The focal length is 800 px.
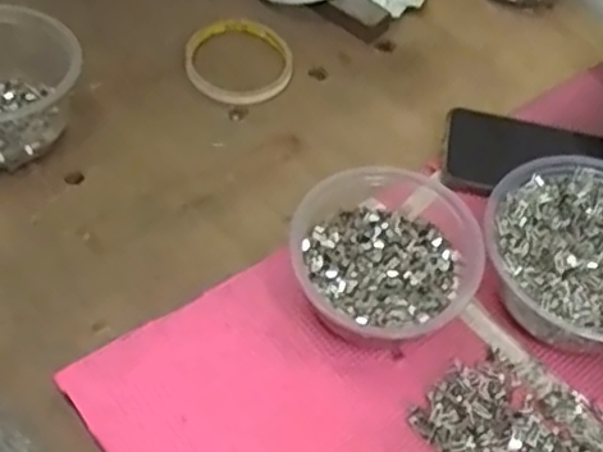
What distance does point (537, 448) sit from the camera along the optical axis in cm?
44.4

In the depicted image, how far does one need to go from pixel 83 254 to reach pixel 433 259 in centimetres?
22.0

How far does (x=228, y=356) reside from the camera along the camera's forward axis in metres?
0.476

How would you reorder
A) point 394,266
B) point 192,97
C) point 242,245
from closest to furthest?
point 394,266 < point 242,245 < point 192,97

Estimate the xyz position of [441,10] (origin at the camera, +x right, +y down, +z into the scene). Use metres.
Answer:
(0.120, -0.183, 0.685)

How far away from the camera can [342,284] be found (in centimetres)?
45.7

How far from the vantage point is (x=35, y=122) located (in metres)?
0.552

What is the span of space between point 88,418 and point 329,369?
138 mm

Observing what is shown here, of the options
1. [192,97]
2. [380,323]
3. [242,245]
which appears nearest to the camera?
[380,323]

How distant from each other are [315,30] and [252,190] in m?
0.170

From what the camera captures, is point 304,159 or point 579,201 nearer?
point 579,201

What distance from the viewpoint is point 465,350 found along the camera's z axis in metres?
0.482

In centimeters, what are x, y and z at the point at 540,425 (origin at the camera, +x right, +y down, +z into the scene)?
(13.9, 11.6, 45.2)

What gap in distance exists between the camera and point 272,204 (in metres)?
0.562

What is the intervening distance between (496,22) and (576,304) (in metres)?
0.333

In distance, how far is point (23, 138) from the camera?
1.834 ft

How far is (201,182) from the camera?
56.5cm

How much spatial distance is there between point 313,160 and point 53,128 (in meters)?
0.180

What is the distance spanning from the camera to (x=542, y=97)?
626mm

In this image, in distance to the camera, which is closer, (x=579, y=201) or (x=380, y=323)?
(x=380, y=323)

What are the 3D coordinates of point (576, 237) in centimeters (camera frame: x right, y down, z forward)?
(17.5, 0.7, 49.7)

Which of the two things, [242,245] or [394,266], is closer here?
[394,266]

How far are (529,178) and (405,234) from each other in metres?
0.087
